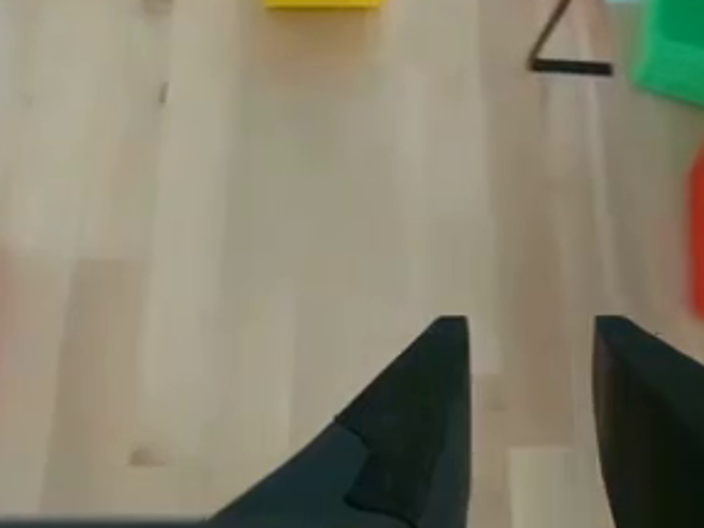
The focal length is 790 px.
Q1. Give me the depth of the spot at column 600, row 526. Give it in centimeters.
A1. 50.6

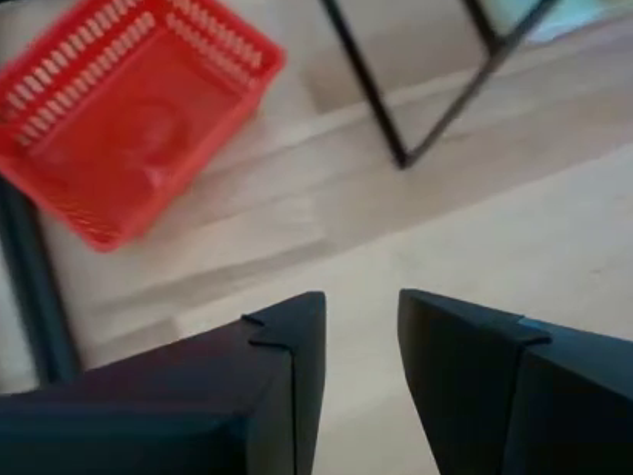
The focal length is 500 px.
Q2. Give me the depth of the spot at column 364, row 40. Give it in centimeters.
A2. 35.6

